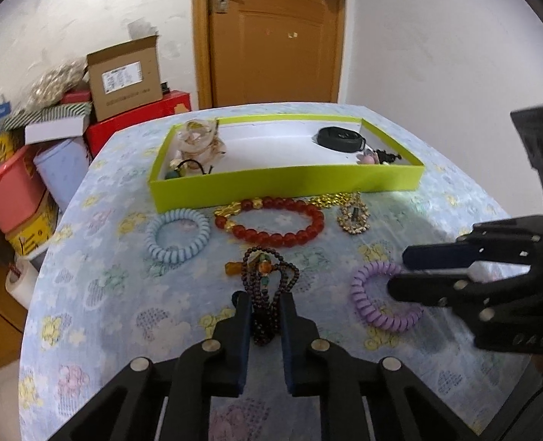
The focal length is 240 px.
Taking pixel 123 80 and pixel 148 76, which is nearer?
pixel 123 80

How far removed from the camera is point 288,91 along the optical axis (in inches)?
44.17

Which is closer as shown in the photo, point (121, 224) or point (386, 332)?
point (386, 332)

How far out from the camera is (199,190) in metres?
0.184

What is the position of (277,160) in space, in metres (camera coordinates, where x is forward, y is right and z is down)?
(0.260, 0.008, -0.068)

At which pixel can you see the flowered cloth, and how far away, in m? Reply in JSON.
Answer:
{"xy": [115, 282], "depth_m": 0.135}

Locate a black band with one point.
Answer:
(340, 137)

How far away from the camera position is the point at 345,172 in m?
0.199

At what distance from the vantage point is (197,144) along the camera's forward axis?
0.224 metres

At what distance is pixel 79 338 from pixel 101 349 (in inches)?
0.87

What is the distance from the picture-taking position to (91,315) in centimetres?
11.4

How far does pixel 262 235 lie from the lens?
0.545 feet

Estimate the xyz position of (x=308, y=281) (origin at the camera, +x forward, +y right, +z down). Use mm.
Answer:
(145, 24, 39)

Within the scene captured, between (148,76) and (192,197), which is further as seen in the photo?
(148,76)

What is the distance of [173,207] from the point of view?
0.189 metres

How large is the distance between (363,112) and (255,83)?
0.706 meters

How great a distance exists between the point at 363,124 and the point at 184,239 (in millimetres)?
304

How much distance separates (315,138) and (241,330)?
29.1 cm

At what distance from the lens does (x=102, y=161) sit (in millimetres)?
286
